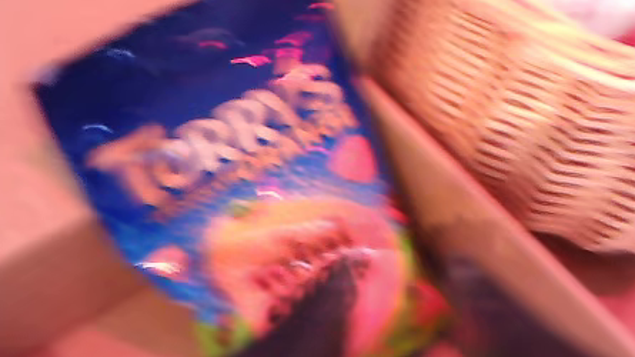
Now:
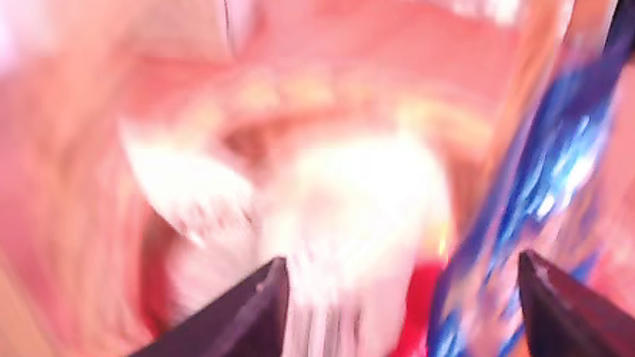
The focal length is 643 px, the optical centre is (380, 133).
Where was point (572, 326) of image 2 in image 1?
on the gripper
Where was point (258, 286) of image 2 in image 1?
on the gripper
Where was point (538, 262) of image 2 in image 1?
on the gripper
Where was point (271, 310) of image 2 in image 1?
on the gripper
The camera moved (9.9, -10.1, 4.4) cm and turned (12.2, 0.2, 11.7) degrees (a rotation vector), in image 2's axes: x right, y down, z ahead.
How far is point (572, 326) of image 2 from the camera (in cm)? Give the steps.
In image 1: it moves with the camera, so can't triangulate
Estimated depth ≈ 10.1 cm
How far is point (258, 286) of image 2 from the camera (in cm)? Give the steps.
In image 1: it moves with the camera, so can't triangulate
Estimated depth ≈ 11.6 cm
